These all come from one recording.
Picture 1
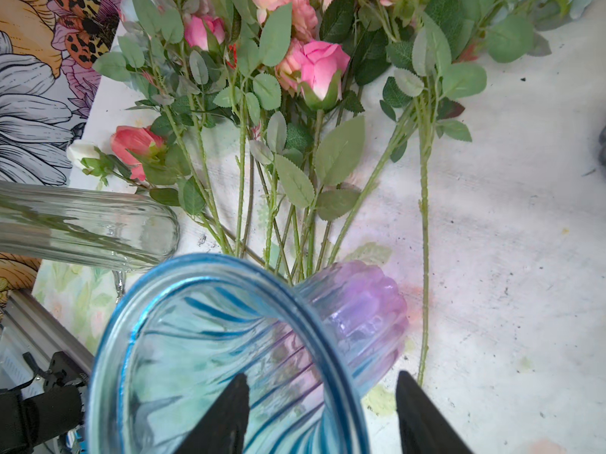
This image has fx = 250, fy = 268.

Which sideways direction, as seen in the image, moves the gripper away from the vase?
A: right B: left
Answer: A: right
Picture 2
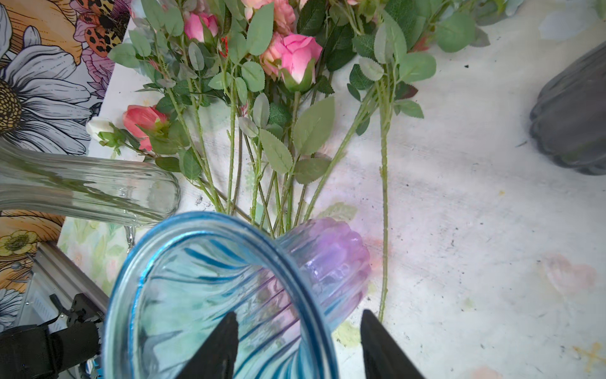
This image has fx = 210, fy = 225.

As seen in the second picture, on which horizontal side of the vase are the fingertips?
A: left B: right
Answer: B: right
